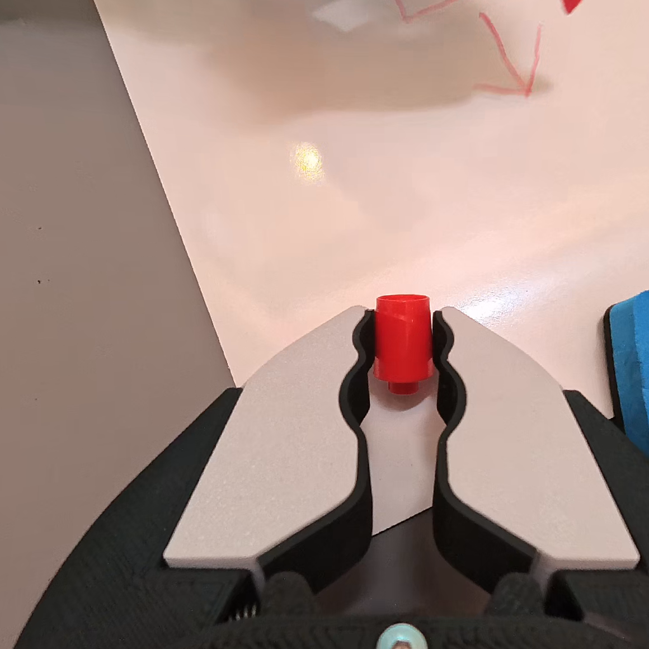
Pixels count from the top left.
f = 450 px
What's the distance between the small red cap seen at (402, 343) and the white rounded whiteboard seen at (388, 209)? 61 mm
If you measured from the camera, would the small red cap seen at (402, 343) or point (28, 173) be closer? the small red cap seen at (402, 343)
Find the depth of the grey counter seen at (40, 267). 187 mm
